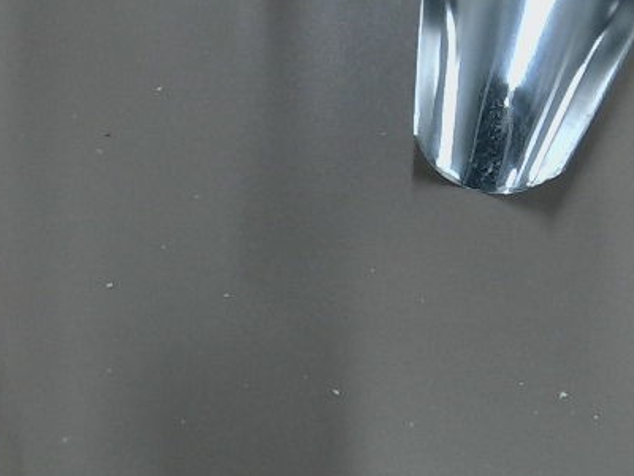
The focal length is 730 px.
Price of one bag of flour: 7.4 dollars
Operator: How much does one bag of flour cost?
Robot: One bag of flour costs 7.4 dollars.
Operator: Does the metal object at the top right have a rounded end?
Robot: Yes, it does.
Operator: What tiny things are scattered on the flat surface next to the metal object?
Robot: Specks
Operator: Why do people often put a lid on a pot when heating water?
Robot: A lid keeps heat in, so the water boils sooner.
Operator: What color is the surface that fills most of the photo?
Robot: The surface is a dull grey.
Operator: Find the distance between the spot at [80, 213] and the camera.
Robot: 36.1cm.
